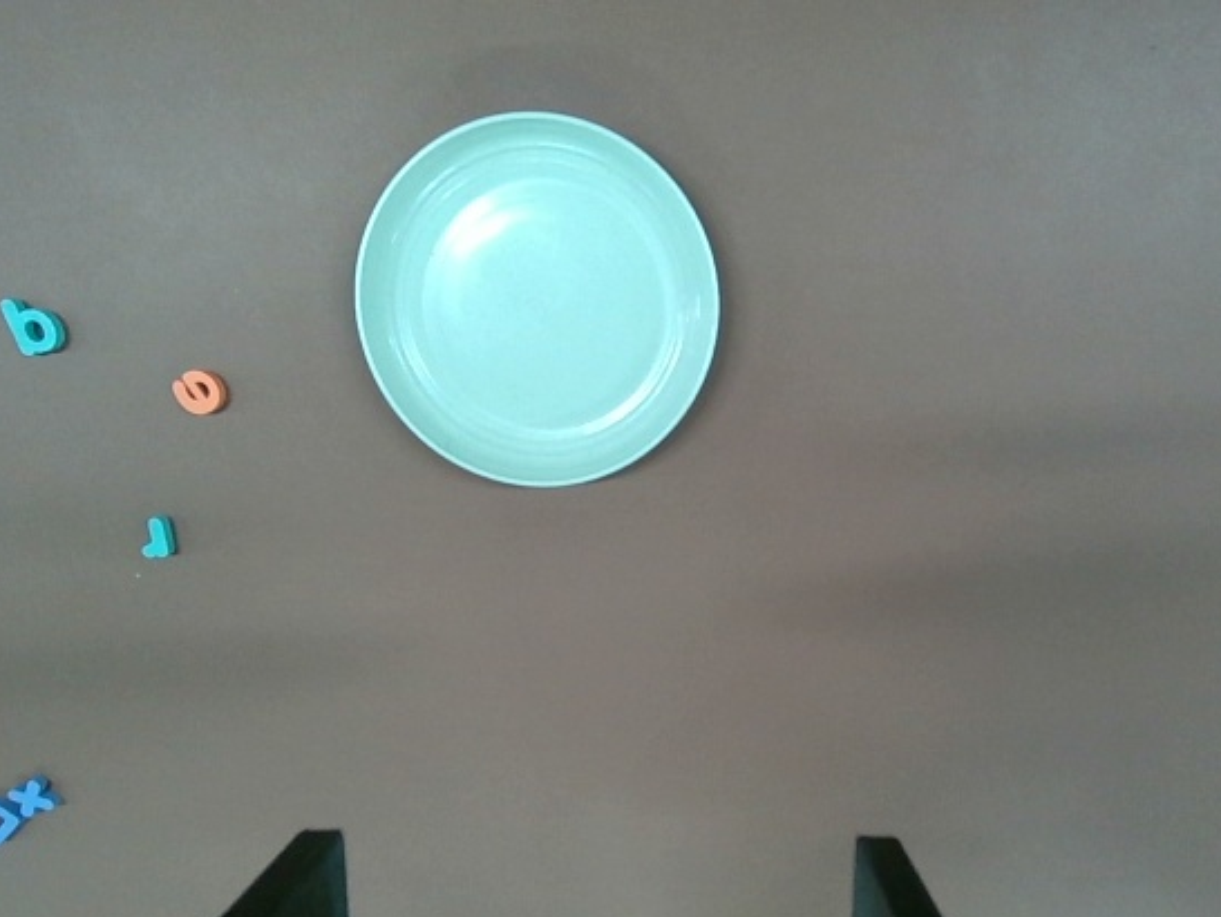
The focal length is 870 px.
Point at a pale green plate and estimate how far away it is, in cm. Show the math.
Location: (537, 298)
Edge pixels: (537, 112), (537, 488)
Apparent size = 488 - 112 = 376 px
True size ~ 20.1 cm
Distance = focal length * true size / apparent size = 870 * 20.1 / 376 = 46.5 cm
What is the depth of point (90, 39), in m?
0.455
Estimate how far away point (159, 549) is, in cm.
53.1
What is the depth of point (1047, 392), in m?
0.514
